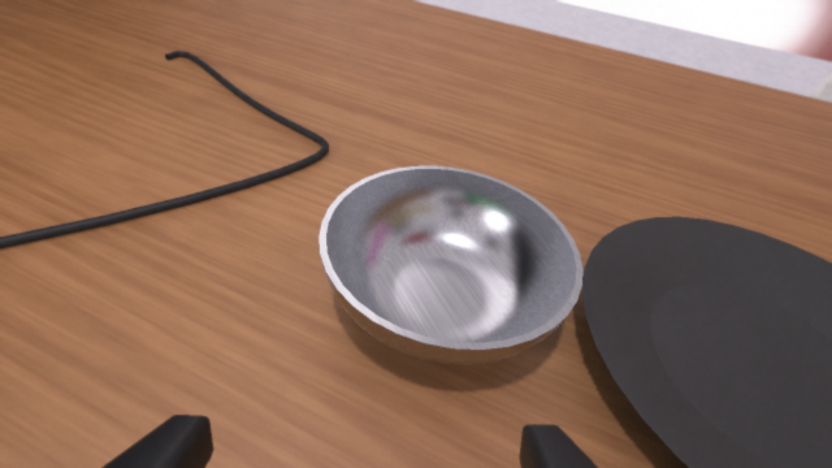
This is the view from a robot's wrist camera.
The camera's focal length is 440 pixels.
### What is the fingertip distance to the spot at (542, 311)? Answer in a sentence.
The distance separating the spot at (542, 311) from the fingertips is 5.0 inches.

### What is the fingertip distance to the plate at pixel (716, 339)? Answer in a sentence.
The distance separating the plate at pixel (716, 339) from the fingertips is 8.3 inches.

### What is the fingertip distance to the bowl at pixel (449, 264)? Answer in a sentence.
The distance separating the bowl at pixel (449, 264) from the fingertips is 6.0 inches.

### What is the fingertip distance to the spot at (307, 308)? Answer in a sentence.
The distance separating the spot at (307, 308) from the fingertips is 4.9 inches.

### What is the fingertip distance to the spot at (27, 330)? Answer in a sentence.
The distance separating the spot at (27, 330) from the fingertips is 7.1 inches.

